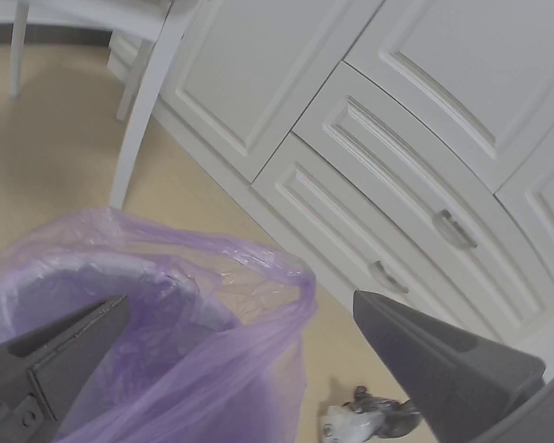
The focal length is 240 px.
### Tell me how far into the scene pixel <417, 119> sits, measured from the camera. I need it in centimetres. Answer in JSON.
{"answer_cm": 41.0}

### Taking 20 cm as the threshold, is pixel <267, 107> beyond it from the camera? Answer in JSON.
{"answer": true}

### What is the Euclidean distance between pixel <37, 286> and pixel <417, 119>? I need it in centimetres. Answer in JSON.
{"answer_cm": 56.7}

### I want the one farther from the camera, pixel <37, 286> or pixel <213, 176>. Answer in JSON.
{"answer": "pixel <213, 176>"}

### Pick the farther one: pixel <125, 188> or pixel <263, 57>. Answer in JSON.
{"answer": "pixel <263, 57>"}

